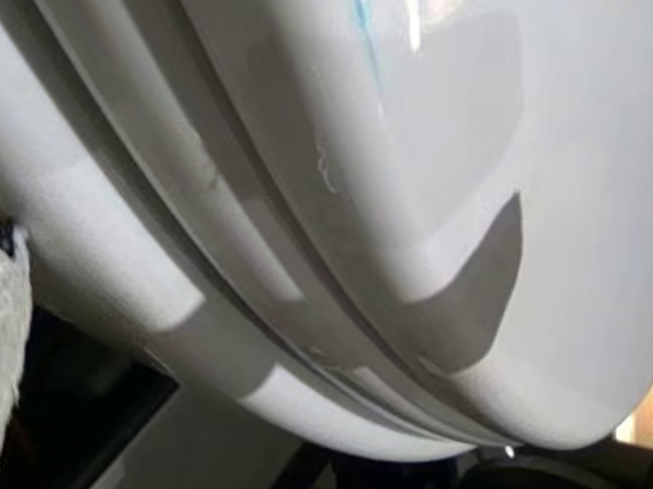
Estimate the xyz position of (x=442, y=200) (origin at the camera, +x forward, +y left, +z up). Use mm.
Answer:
(141, -15, 6)

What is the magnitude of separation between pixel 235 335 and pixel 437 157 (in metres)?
0.042

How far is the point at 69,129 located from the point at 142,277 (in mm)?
25

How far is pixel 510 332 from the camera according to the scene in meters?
0.172

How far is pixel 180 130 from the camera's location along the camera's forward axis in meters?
0.123

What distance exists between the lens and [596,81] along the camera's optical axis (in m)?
0.186

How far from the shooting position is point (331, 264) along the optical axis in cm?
14.0

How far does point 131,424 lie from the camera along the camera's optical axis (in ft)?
1.274

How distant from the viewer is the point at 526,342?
0.180m

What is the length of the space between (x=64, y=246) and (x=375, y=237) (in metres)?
0.040

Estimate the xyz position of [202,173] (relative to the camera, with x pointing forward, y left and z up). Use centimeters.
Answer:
(12.8, 1.6, 0.9)

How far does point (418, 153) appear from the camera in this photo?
5.19 inches

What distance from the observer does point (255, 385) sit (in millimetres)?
165

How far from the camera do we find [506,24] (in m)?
0.148

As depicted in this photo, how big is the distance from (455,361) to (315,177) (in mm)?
48

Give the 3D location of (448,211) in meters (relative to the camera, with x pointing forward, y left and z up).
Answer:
(0.142, -0.016, 0.004)
